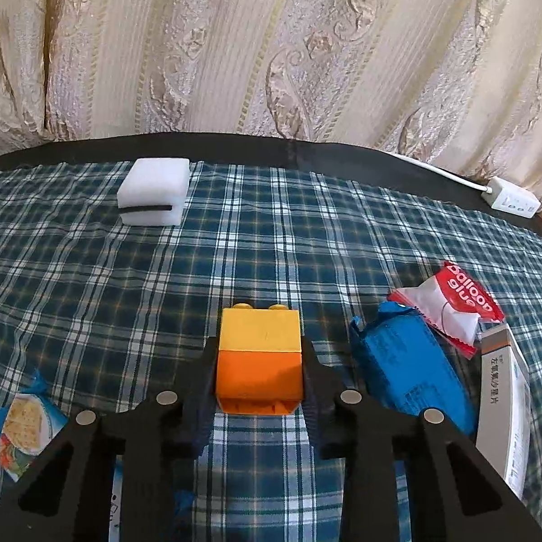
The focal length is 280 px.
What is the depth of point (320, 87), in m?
0.245
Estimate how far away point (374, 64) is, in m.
0.214
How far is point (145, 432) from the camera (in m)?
0.060
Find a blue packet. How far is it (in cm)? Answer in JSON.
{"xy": [406, 369], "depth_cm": 11.3}
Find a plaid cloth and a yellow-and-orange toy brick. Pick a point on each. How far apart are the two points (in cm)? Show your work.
Plaid cloth: pixel (22, 271), depth ≈ 14.1 cm
Yellow-and-orange toy brick: pixel (260, 351), depth ≈ 10.1 cm
Gap across the image ≈ 16.9 cm
Depth gap = 14.1 - 10.1 = 4.0 cm
Distance = sqrt(gap across the image^2 + depth gap^2) = sqrt(16.9^2 + 4.0^2) = 17.4 cm
